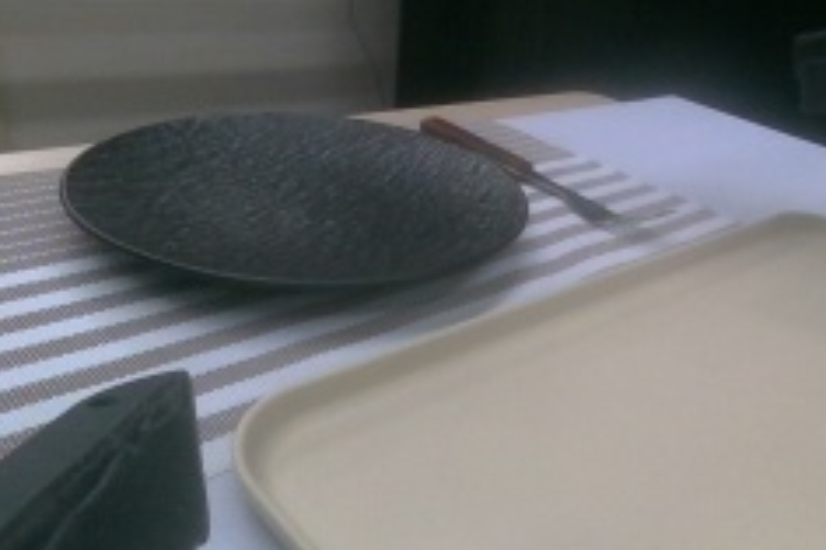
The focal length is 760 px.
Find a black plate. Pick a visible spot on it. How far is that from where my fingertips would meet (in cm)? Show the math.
Where the fingertips would meet: pixel (548, 401), depth ≈ 11.4 cm
Black plate: pixel (278, 201), depth ≈ 37.3 cm
Forward = object depth - fingertip depth = 37.3 - 11.4 = 25.9 cm
Right of the fingertips ≈ -11.1 cm
Down from the fingertips ≈ -8.1 cm
Total distance = √(forward² + right² + down²) = √(25.9² + (-11.1)² + (-8.1)²) = 29.3 cm
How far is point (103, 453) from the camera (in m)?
0.070
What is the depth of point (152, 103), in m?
1.502
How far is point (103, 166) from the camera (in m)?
0.351
